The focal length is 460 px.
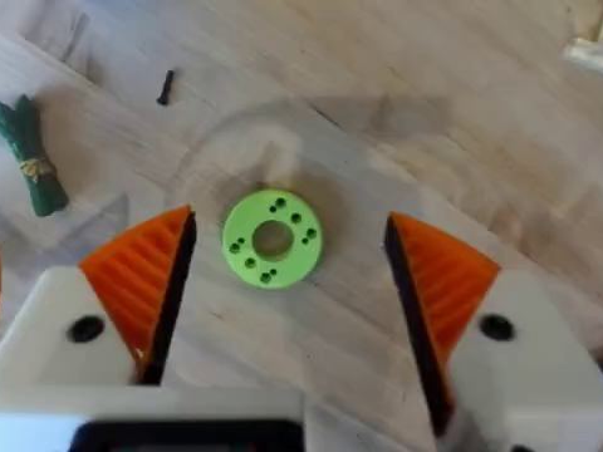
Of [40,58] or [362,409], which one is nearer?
[40,58]

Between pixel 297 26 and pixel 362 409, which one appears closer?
pixel 297 26

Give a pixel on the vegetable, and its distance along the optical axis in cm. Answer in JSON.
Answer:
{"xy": [29, 156], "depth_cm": 37.7}

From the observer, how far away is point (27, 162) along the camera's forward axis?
1.227 feet

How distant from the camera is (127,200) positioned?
0.407m

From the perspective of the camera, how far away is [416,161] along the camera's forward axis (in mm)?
418

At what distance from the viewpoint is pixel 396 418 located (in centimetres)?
46.5

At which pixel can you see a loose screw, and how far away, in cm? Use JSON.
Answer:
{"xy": [166, 86], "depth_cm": 39.1}

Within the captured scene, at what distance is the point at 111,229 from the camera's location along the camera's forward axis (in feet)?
1.348

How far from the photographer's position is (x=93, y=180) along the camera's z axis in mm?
402

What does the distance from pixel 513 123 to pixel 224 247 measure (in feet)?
0.920

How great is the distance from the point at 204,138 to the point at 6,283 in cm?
22.7

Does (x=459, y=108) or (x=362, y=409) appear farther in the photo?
(x=362, y=409)

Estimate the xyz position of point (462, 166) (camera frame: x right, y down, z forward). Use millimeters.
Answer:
(145, -54, 422)

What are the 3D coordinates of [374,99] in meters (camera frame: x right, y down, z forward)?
(0.064, -0.111, 0.406)

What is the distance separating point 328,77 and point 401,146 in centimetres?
8.9

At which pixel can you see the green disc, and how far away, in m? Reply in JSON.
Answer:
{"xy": [273, 236], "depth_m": 0.418}

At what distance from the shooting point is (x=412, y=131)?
1.355 feet

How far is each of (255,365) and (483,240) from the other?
24.6 centimetres

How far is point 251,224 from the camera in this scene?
1.312 feet
